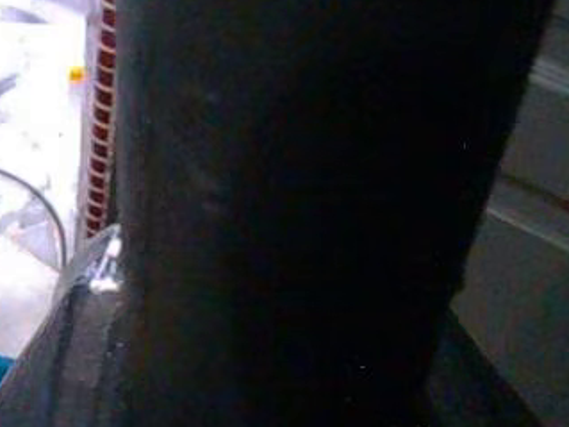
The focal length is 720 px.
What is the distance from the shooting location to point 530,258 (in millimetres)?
575

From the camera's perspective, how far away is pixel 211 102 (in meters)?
0.059

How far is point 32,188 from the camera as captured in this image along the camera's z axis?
1.092m

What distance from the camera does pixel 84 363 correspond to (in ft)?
0.198
